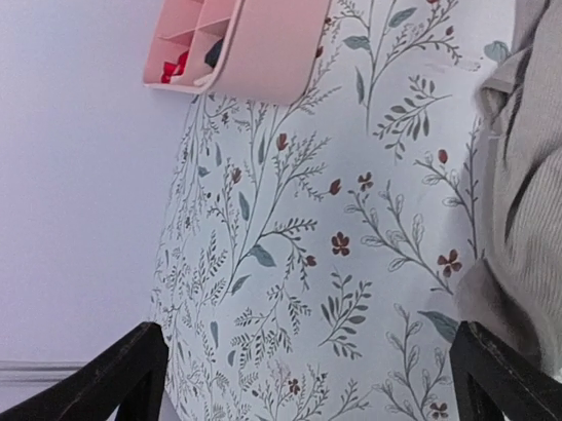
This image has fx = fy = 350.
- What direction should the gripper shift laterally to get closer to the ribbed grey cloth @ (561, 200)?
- right
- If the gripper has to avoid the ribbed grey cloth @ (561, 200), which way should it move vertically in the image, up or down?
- down
